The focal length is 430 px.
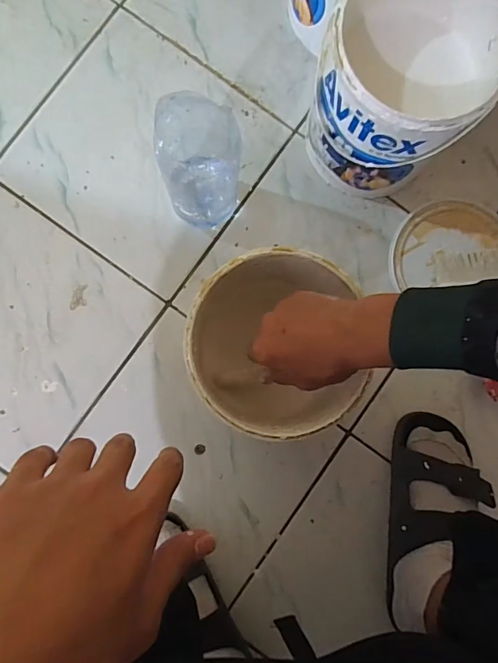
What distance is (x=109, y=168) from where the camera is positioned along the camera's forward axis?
0.602 meters

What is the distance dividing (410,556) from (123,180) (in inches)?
23.95

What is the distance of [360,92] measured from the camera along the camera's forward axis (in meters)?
0.429

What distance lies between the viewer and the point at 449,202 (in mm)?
609

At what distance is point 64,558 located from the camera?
0.568 ft

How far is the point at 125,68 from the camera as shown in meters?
0.613

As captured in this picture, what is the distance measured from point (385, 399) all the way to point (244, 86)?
1.589ft

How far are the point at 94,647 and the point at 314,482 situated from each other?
0.452 meters

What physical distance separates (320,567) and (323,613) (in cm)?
5.6

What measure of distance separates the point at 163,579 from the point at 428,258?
0.543 metres

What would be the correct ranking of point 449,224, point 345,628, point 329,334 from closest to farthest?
point 329,334
point 345,628
point 449,224

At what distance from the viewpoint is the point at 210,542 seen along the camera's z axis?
248 millimetres

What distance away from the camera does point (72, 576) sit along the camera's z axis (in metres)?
0.170

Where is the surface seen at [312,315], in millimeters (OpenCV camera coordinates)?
(52, -13, 357)

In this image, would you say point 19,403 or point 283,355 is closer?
point 283,355

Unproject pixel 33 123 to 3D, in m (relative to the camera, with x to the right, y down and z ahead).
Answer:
(-0.295, -0.284, 0.601)

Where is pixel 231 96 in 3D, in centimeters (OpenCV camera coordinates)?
(-2.5, -33.3, 62.1)

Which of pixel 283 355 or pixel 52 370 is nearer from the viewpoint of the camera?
pixel 283 355

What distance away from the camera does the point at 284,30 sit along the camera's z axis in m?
0.627

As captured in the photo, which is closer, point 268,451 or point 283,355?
point 283,355

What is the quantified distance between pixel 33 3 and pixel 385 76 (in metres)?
0.498

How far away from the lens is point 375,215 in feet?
2.014

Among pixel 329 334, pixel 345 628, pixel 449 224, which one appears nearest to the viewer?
pixel 329 334
